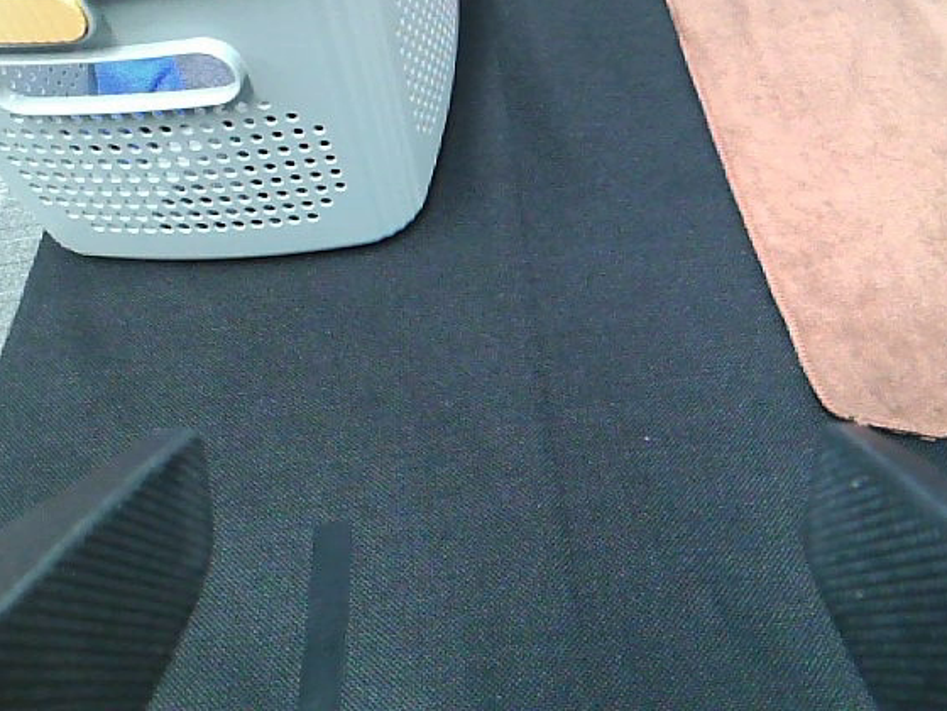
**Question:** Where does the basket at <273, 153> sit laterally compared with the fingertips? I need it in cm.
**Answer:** 11.2 cm to the left.

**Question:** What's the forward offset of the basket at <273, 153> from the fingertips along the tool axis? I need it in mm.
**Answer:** About 307 mm.

